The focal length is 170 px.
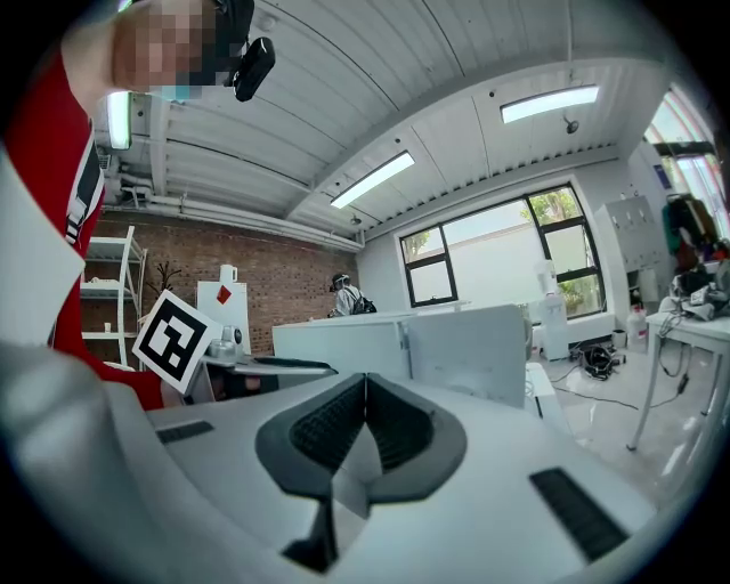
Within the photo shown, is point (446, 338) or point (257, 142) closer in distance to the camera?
point (446, 338)

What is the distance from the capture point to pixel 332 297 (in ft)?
10.949

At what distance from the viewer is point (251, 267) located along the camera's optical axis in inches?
89.22

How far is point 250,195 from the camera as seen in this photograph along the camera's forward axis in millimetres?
2061

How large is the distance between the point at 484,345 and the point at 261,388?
0.191 metres

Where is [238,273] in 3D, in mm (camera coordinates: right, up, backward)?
(-1808, 218, -2110)

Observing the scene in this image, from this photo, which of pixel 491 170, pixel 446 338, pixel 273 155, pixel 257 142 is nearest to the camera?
pixel 446 338

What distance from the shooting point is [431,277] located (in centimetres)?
319.4

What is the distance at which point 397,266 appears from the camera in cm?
341.1

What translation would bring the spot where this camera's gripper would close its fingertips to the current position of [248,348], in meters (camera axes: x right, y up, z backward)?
(-1.241, -0.579, -1.445)

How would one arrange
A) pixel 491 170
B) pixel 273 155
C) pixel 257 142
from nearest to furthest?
pixel 257 142 < pixel 273 155 < pixel 491 170

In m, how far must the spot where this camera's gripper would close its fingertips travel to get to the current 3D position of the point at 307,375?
0.073

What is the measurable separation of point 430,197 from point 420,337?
3.312m

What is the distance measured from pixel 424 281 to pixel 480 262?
1.087 m

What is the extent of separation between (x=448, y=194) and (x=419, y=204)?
0.571 m

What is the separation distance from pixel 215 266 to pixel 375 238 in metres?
3.038

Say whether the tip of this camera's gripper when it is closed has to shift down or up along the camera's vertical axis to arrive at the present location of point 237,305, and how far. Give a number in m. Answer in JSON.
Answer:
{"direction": "down", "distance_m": 0.122}

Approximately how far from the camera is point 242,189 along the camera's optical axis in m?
1.910

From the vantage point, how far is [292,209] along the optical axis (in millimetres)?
2370

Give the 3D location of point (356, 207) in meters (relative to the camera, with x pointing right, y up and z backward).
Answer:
(-0.181, 1.443, -2.874)

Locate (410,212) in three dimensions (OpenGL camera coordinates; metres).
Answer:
(0.839, 1.470, -3.126)

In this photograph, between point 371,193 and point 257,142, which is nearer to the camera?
point 257,142

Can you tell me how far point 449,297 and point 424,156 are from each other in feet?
7.574

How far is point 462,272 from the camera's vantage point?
285.5 cm

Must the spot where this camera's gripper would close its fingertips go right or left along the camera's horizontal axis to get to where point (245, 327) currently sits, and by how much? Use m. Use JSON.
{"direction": "left", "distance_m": 1.276}

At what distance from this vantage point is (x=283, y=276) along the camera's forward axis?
2.644 metres

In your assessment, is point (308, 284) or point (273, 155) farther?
point (308, 284)
